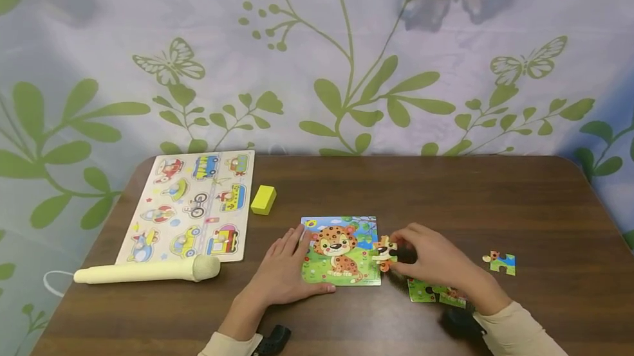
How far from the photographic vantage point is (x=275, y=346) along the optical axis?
0.433 metres

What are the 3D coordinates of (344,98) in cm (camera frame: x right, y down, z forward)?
(5.3, -16.5, 57.2)

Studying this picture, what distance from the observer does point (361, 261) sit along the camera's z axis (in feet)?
1.748

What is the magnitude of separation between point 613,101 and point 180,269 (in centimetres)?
86.0

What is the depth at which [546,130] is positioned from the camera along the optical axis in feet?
1.985

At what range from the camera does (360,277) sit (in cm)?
51.1

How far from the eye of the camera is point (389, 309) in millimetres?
480

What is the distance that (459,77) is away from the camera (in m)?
0.521

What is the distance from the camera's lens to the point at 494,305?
0.370 m

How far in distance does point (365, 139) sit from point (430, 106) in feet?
0.507

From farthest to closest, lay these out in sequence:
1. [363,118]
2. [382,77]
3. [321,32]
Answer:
1. [363,118]
2. [382,77]
3. [321,32]

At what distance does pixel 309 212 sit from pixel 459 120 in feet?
1.230

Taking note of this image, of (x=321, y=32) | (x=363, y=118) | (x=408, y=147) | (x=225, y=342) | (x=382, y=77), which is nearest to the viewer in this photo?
(x=225, y=342)

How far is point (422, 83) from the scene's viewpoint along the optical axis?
0.541 metres

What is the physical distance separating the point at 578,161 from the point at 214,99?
0.839 m

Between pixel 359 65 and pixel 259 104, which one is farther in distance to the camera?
pixel 259 104

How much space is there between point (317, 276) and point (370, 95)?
37.7 centimetres

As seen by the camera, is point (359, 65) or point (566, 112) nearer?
point (359, 65)

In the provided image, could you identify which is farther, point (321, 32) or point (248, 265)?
point (248, 265)

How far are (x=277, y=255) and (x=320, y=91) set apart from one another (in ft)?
1.117

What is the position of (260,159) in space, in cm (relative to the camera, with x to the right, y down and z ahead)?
(-13.0, -4.8, 73.1)

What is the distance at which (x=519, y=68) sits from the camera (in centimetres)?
49.9

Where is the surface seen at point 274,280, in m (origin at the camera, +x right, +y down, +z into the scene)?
(-0.064, 0.175, 0.464)
